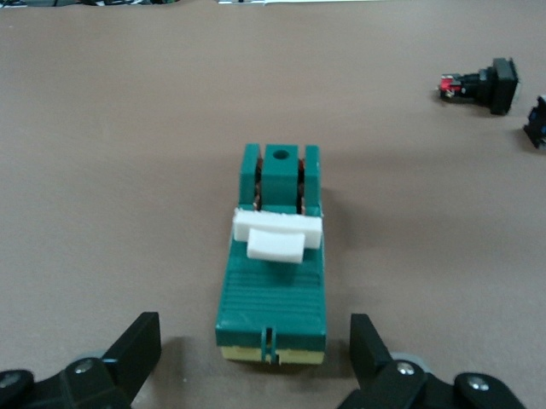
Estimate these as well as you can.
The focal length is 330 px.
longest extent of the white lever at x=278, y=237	2.3 cm
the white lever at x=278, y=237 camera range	13.9 cm
